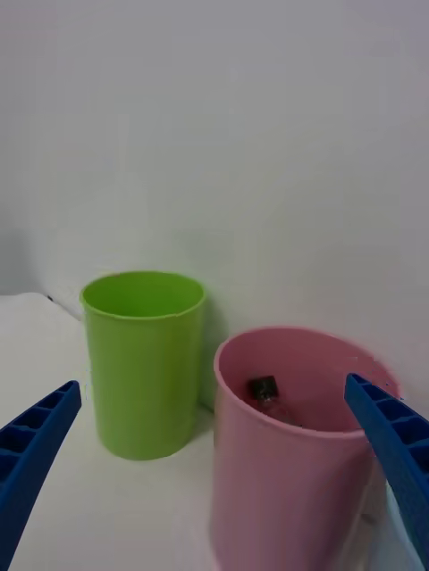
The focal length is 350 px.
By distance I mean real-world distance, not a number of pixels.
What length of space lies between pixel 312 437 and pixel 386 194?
227mm

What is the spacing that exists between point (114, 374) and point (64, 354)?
333 mm

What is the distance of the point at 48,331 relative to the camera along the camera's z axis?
2.645ft

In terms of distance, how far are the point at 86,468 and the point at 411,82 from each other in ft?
1.842

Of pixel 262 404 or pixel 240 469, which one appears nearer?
pixel 240 469

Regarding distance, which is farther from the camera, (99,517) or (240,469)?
(99,517)

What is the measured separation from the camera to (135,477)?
459 millimetres

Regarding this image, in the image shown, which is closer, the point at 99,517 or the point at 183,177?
the point at 99,517

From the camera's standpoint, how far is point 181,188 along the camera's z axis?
1.644ft

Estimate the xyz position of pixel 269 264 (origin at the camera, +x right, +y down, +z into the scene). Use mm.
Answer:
(72, -29, 431)

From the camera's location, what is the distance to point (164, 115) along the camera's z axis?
1.603ft

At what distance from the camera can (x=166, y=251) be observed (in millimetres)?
558

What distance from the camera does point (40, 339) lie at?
0.769m

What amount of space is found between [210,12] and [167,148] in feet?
0.550

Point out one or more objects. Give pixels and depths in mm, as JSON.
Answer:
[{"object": "bottle", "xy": [266, 394], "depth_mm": 385}, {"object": "pink bin", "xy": [290, 464], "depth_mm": 266}]

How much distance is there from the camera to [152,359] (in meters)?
0.426

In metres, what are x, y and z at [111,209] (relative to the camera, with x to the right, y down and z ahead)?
(-0.181, -0.144, 0.640)

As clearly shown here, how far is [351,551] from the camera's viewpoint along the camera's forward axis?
15.01 inches
